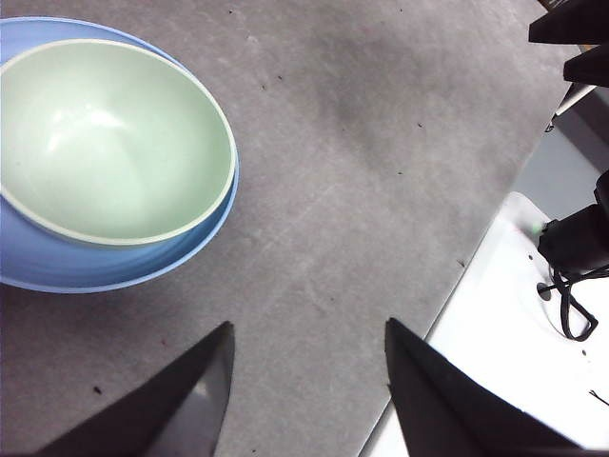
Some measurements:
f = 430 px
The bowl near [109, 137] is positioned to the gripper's left.
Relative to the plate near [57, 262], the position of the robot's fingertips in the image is lower.
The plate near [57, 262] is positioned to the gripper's left.
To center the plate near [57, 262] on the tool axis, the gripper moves 13.8 cm left and 2.8 cm down.
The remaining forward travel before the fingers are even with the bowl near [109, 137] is 19.2 cm.
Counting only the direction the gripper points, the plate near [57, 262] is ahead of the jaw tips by 10.8 cm.
